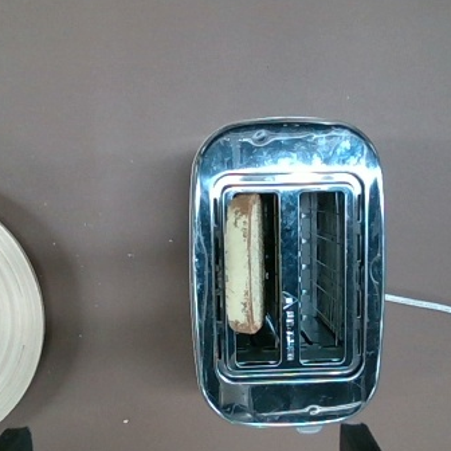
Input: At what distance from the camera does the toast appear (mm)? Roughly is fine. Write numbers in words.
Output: four hundred ten millimetres
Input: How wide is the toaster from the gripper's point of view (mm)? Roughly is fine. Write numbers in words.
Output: one hundred fifty-three millimetres
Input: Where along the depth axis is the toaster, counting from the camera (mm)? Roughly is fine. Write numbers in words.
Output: four hundred eighteen millimetres
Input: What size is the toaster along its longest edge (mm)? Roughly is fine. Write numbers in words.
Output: two hundred forty-four millimetres
